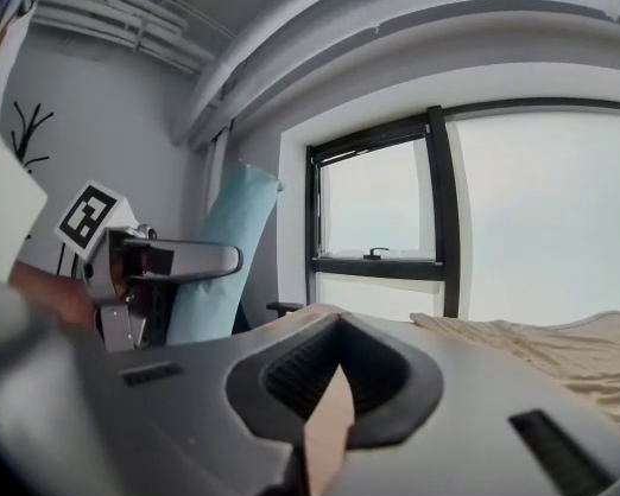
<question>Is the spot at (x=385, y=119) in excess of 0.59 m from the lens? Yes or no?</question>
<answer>Yes</answer>
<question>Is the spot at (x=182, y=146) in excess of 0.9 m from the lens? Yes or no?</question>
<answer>Yes</answer>
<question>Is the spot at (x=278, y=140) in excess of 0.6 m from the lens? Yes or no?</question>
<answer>Yes</answer>
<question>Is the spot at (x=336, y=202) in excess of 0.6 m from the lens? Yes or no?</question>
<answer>Yes</answer>
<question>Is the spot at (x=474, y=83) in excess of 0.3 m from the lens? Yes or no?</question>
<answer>Yes</answer>
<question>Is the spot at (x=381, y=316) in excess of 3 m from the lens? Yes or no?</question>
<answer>No</answer>
